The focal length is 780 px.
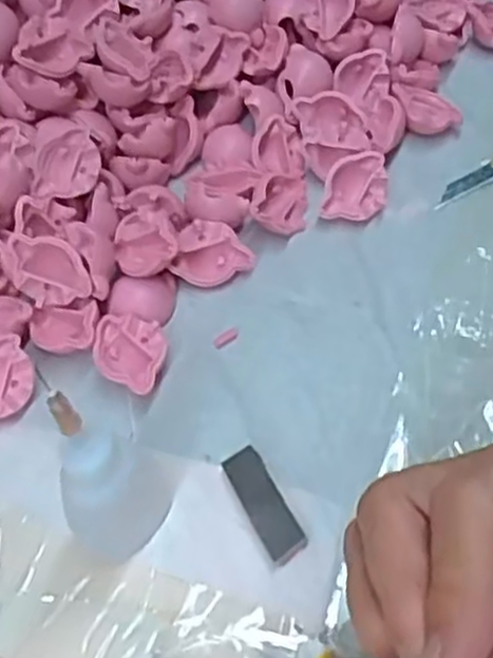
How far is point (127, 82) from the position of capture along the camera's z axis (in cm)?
35.6

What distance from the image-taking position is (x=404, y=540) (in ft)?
0.639

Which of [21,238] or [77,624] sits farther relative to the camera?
[21,238]

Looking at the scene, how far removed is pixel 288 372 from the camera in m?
0.320

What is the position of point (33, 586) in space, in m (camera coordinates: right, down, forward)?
(-0.074, 0.089, 0.286)

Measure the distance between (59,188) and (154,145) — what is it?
5.1 centimetres

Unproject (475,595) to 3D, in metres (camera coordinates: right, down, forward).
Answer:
(0.050, 0.058, 0.174)

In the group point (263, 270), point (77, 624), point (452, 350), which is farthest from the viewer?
point (263, 270)

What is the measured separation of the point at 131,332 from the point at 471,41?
0.258 meters

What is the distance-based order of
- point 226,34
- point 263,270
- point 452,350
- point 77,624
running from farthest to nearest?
point 226,34
point 263,270
point 452,350
point 77,624

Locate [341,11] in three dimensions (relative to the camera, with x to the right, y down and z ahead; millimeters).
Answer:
(49, -163, 390)

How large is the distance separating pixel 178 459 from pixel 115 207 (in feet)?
0.401

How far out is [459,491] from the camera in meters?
0.186

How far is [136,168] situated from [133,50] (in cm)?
5.8

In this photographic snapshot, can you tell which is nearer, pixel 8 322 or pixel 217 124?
pixel 8 322

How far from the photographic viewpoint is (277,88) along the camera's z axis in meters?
0.388

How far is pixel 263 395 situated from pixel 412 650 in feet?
0.480

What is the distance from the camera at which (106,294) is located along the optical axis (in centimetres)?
32.9

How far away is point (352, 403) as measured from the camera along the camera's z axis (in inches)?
12.24

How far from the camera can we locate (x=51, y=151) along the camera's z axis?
0.349m

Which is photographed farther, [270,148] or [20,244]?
[270,148]

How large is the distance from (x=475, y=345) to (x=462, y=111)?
144mm

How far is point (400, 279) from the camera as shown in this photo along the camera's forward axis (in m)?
0.339
